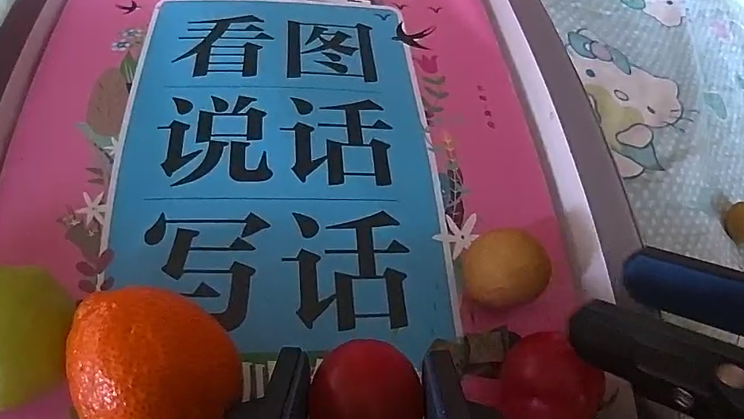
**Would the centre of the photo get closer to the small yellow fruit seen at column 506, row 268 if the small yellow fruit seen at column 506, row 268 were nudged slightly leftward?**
Yes.

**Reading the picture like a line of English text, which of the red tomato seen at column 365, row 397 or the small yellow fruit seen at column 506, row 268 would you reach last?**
The small yellow fruit.

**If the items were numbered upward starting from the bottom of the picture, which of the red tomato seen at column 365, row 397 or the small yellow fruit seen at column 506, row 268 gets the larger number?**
The small yellow fruit.

